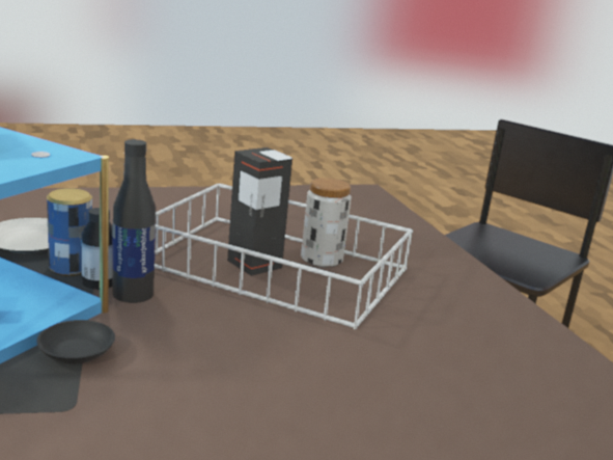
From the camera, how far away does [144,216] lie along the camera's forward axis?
1.00 meters

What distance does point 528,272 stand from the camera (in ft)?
7.60

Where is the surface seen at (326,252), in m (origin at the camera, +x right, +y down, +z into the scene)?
(0.033, 0.038, 1.210)

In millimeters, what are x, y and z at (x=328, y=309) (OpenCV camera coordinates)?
(32, 119, 1083)

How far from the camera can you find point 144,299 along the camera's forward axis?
104.6 centimetres

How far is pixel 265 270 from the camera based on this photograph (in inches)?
46.49

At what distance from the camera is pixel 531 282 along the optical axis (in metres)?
2.24

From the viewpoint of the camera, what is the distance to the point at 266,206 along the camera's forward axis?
113.5 centimetres

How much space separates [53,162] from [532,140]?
198.4 cm

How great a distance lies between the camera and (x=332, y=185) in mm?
1197

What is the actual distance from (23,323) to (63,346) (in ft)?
0.21

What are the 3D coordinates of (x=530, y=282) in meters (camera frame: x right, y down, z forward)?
(0.686, 0.162, 2.240)

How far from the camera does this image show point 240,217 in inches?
45.72

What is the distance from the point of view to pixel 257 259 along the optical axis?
1.16 m

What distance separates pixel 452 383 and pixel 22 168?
593 mm
